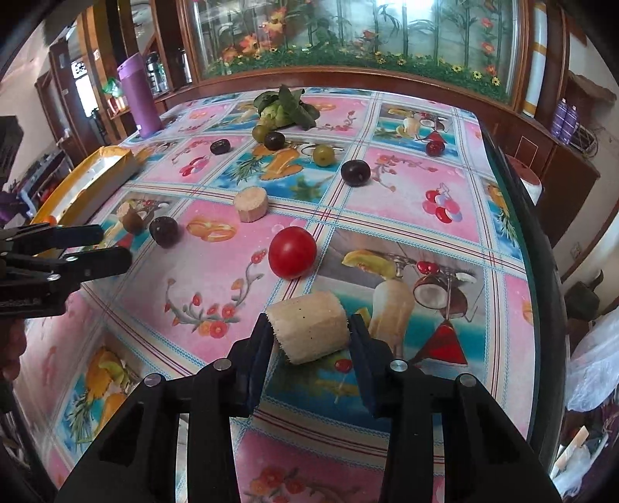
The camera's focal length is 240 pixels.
Query: Estimate how far from the lens the spot at pixel (451, 140) is. In inches, please.
Result: 10.8
Query: Give me the depth of the pale fruit chunk at (309, 333). In inches, please.
Result: 4.0
Query: Is the distance from the camera to the spot at pixel (402, 178) greater than the distance to the spot at pixel (108, 251)?
Result: yes
Query: Can you tell me whether the spot at pixel (181, 150) or the spot at pixel (158, 123) is closer to the camera?
Result: spot at pixel (181, 150)
Query: If you stretched a string from the spot at pixel (451, 140) straight to the pale fruit chunk at (309, 333), how long would it be (inches)?
Result: 13.5
Query: Quick one: depth of the spot at pixel (233, 273) (inches)?
Result: 6.4
Query: I'd like the distance from the camera to the spot at pixel (234, 279). In inches, please.
Result: 6.3
